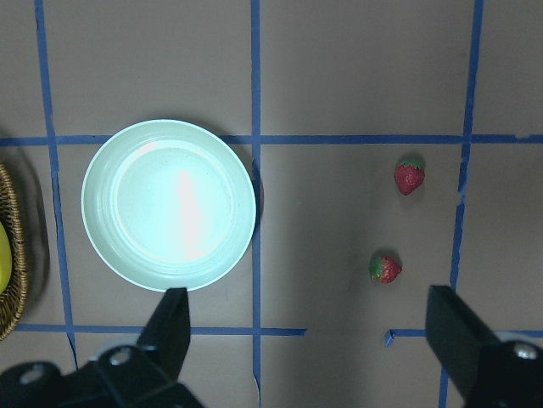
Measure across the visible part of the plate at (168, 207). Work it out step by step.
True size ≈ 19.7 cm
Edges: (81, 205), (254, 205)
Apparent size = 254 - 81 = 173 px
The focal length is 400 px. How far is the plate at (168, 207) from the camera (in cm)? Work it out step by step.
Depth = focal length × true size / apparent size = 400 × 19.7 / 173 = 45.5 cm
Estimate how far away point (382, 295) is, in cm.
48.7
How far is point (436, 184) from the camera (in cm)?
45.9
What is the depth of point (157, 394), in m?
0.080
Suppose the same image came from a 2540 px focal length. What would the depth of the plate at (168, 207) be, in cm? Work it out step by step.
Depth = focal length × true size / apparent size = 2540 × 19.7 / 173 = 289.2 cm
